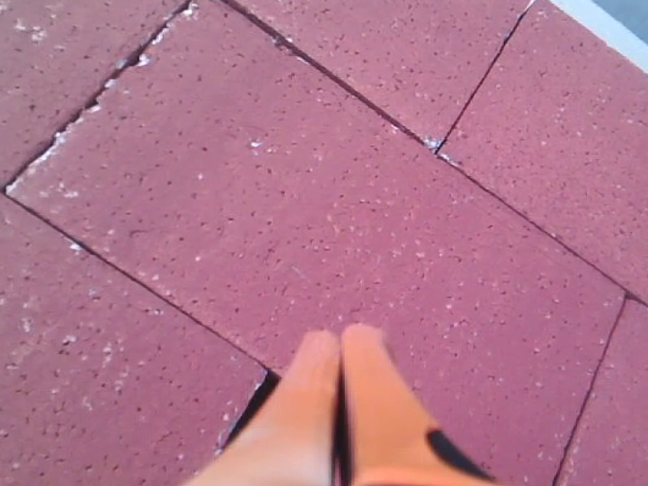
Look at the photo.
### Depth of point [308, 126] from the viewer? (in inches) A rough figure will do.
10 inches

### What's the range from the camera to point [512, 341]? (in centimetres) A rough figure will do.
26 centimetres

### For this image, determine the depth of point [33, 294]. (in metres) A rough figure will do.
0.21 metres

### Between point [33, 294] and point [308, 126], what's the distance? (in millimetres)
123 millimetres

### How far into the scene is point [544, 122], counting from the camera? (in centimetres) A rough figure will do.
29 centimetres

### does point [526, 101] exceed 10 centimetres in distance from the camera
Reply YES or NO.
YES

